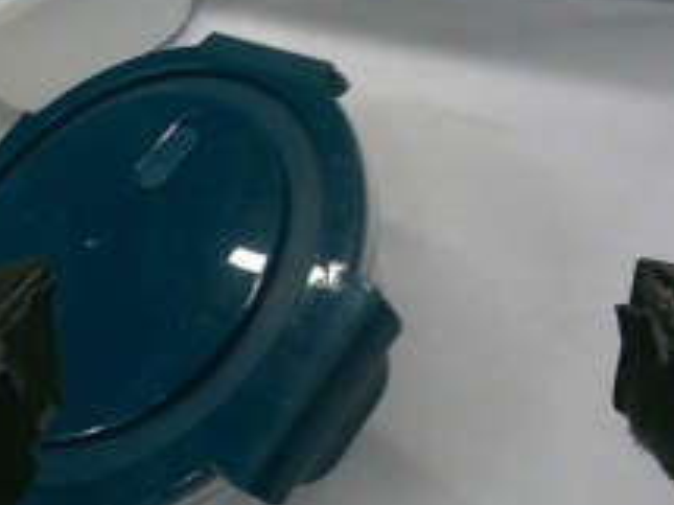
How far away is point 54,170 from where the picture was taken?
200 mm

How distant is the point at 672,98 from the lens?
0.748 ft

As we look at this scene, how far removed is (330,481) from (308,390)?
70 mm

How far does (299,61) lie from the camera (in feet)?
0.629

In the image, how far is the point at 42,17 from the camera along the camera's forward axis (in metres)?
0.297

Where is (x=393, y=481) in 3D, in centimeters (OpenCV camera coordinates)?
(1.5, 6.5, 19.4)

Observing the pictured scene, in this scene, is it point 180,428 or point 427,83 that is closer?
point 180,428

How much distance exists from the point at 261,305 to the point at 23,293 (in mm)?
74

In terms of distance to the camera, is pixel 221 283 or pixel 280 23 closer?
pixel 221 283

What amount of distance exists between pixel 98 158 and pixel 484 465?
14.0 centimetres

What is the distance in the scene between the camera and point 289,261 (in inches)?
6.12

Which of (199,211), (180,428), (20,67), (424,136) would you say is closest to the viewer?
(180,428)

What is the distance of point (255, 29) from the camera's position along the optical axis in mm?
320

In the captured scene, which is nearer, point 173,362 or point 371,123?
point 173,362

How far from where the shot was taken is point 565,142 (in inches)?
9.15

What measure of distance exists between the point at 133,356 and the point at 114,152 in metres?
0.069

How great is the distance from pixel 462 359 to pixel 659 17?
14.1cm

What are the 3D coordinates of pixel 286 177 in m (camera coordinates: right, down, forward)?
(-0.013, -0.019, 0.169)

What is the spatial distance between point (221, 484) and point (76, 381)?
45mm

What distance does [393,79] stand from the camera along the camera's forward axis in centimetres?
27.3

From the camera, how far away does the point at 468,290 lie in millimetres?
217

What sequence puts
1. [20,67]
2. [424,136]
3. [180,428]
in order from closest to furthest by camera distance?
[180,428]
[424,136]
[20,67]

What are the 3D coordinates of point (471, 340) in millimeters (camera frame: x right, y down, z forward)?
(40, 26, 208)
